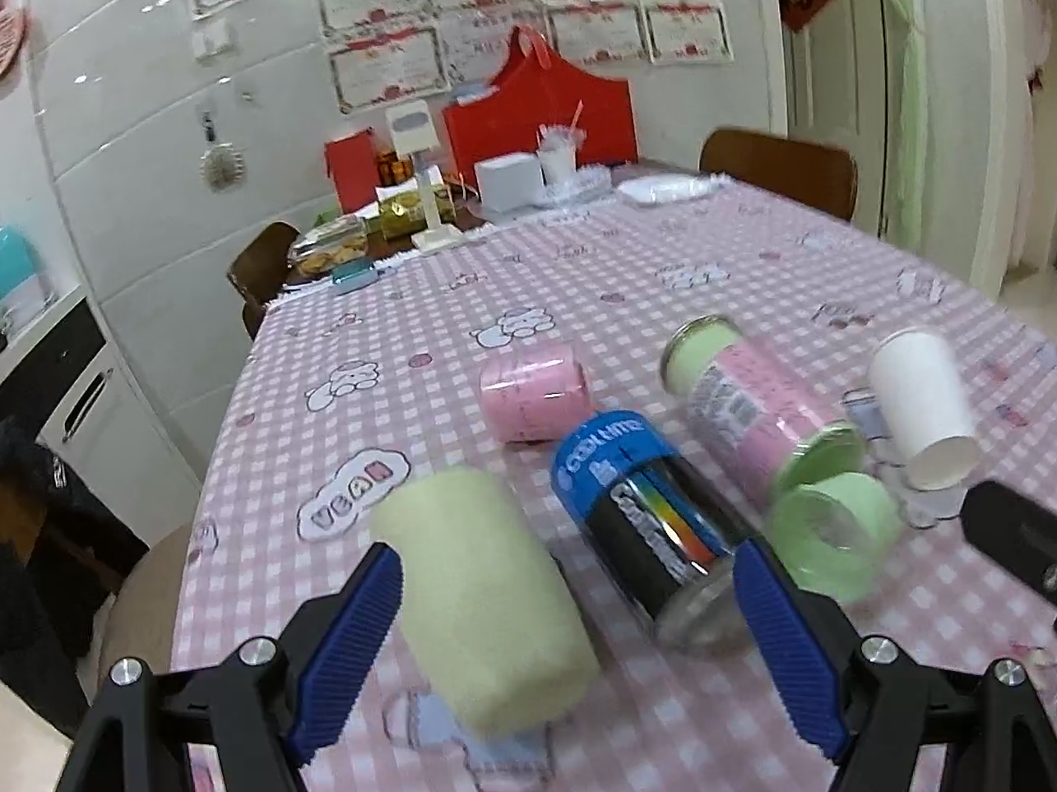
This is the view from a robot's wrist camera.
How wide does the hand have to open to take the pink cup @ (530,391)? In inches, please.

2.7

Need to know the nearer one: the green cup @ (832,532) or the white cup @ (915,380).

green cup

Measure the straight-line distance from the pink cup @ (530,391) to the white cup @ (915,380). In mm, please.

241

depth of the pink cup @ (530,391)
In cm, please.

31.3

